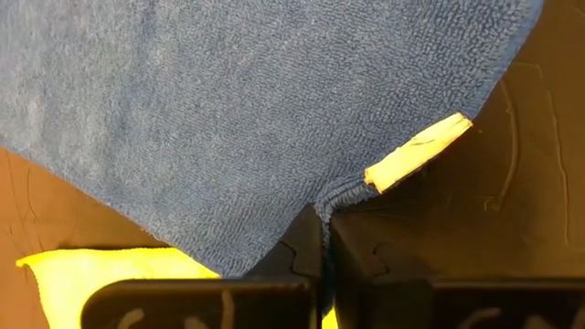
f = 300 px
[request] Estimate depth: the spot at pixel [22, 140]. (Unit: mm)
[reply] 144 mm.
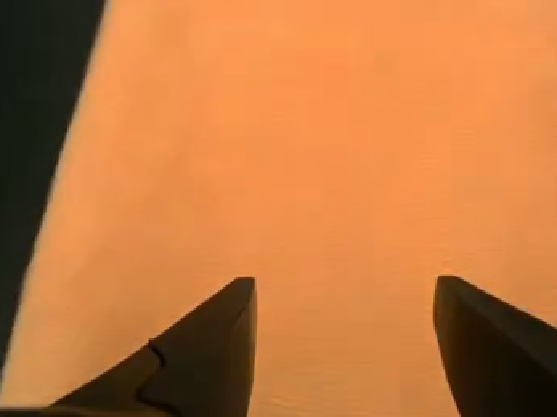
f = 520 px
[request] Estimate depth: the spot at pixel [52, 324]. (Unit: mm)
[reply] 146 mm.
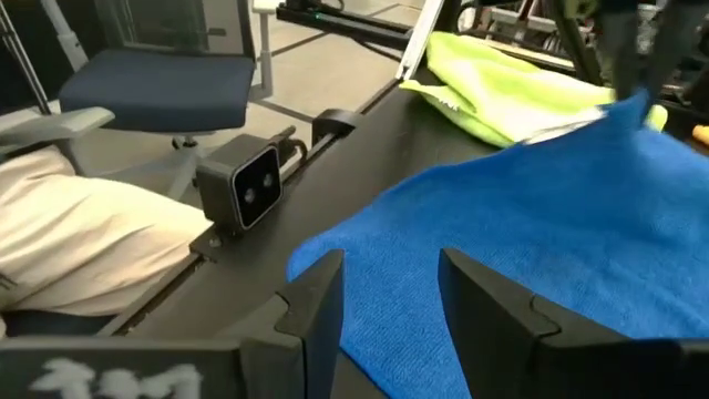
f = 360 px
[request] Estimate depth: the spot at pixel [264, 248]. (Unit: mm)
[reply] 218 mm.
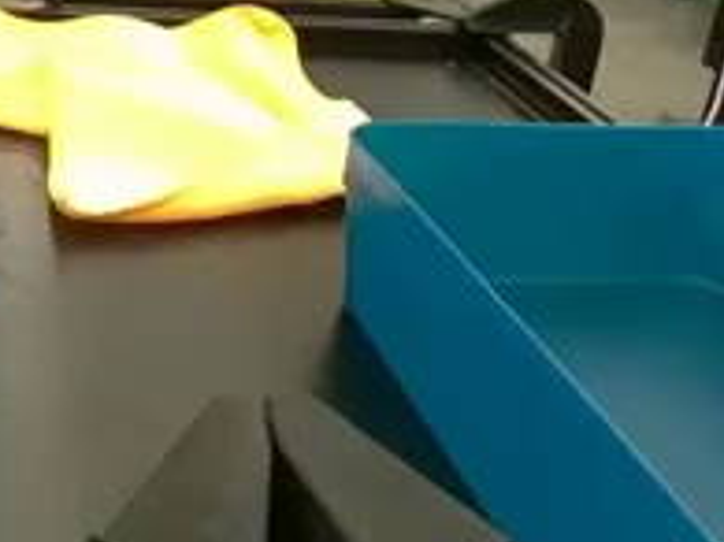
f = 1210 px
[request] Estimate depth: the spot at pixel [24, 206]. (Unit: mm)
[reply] 505 mm.
